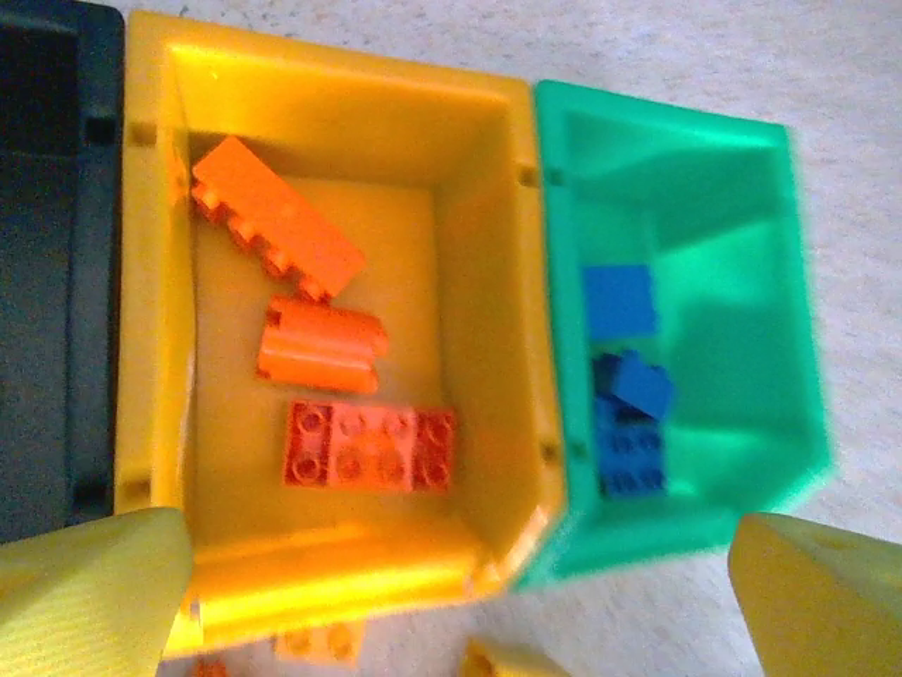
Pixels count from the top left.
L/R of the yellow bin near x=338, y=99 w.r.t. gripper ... Left
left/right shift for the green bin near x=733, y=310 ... Right: 5 inches
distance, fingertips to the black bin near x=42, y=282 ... 7 inches
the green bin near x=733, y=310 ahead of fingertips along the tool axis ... 6 inches
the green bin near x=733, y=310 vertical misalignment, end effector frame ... Down: 1 inch
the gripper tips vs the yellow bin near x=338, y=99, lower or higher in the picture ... Lower
